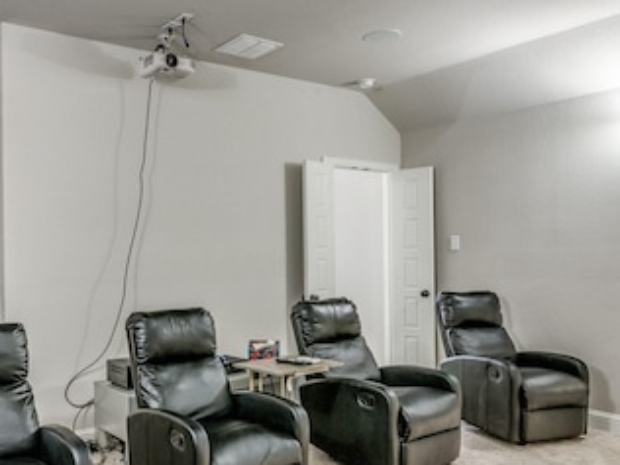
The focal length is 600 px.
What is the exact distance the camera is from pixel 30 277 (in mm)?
3823

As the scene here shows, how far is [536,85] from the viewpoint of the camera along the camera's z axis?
511 cm

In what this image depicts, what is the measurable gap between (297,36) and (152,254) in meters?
1.94

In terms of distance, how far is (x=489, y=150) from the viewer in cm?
571

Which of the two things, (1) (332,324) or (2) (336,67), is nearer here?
(1) (332,324)

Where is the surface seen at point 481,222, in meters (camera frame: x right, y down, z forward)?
(1.52, -0.09, 5.75)

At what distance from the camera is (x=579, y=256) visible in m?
5.09

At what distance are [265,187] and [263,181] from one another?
0.18 feet

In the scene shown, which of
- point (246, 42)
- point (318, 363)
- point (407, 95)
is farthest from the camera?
point (407, 95)

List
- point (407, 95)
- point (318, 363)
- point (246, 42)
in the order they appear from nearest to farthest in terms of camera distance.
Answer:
point (318, 363)
point (246, 42)
point (407, 95)

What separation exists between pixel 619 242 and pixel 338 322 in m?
2.25

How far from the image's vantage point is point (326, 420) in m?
3.95

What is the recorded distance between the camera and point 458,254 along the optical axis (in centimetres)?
594

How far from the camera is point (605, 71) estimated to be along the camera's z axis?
4.74 metres

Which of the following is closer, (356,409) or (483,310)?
(356,409)

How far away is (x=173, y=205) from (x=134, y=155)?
50 cm

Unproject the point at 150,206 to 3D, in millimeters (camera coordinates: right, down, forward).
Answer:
(-1247, -197, 4494)

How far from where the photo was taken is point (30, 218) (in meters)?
3.83

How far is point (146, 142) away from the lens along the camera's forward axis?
4479 millimetres

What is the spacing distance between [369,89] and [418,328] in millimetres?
2340

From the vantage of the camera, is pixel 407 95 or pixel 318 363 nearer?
pixel 318 363

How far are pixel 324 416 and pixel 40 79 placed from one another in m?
2.99

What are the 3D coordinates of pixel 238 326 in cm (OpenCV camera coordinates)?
(-62, 80, 500)
